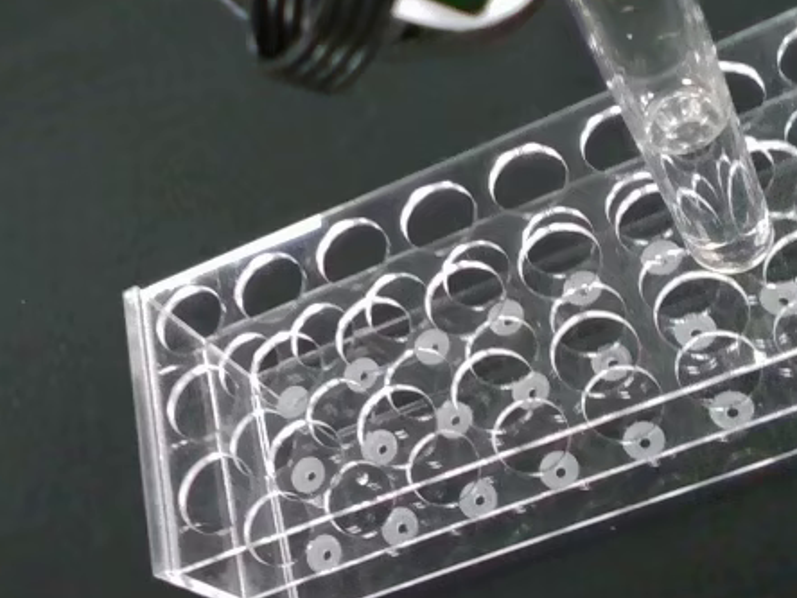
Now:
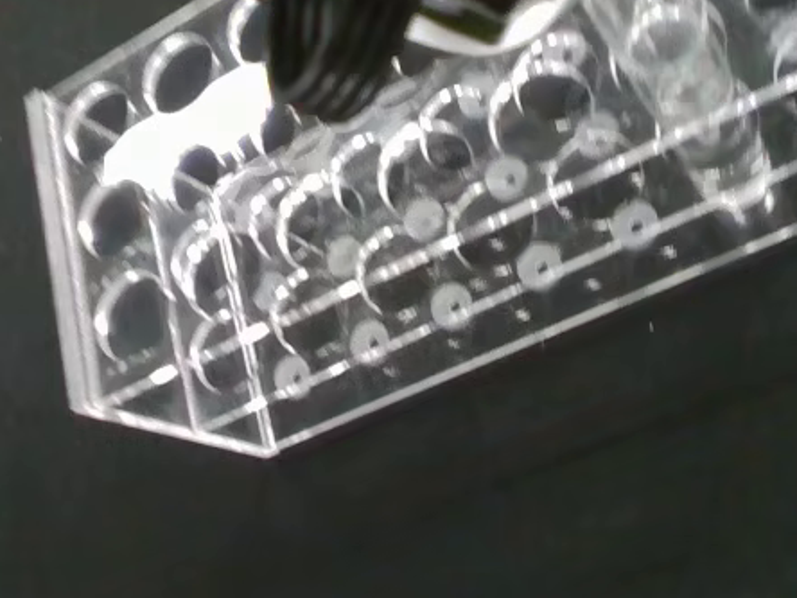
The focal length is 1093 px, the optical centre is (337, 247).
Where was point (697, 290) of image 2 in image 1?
[693, 504]
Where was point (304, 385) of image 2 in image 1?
[333, 565]
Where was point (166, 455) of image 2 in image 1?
out of view
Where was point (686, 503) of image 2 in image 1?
out of view
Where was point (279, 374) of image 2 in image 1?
[311, 552]
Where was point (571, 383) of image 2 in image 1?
[580, 580]
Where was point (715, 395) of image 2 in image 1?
out of view
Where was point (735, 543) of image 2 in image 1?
out of view
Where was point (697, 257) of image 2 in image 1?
[693, 476]
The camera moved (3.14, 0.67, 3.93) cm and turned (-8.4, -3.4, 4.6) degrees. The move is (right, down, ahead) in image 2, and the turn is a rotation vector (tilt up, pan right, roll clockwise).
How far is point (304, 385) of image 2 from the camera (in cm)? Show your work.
Match in image 1: (333, 565)
Lens distortion: small
With the camera's turn undone = (333, 565) rotated by (8.4, 3.4, -4.6) degrees = (416, 395)
Shift in x = 416 - 304 = 112 px
Pixels from centre = 416 - 337 = 79 px
Depth = (focal length * move right - pixels from centre * move ahead) / shift = (1093 * 3.14 - 79 * 3.93) / 112 = (3432.02 - 310.47) / 112 = 3121.55 / 112 = 27.9 cm
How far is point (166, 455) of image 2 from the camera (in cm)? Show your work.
Match in image 1: out of view, so can't triangulate
Depth ≈ 30.2 cm
